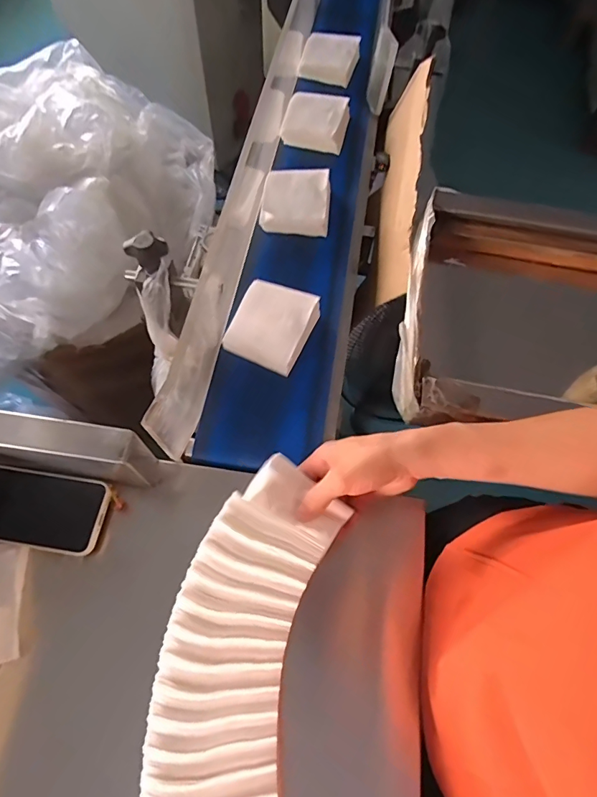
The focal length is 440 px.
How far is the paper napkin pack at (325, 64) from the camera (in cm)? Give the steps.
Endpoints: (302, 51), (357, 63)
Real span ≈ 10.0 cm
Apparent span = √((357 − 302)² + (63 − 51)²) = 56 px
Depth = focal length × real span / apparent span = 440 × 10.0 / 56 = 78.6 cm
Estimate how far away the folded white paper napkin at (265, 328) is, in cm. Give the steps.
Endpoints: (290, 288), (252, 363)
Real span ≈ 10.5 cm
Apparent span = √((290 − 252)² + (363 − 288)²) = 84 px
Depth = focal length × real span / apparent span = 440 × 10.5 / 84 = 55.0 cm
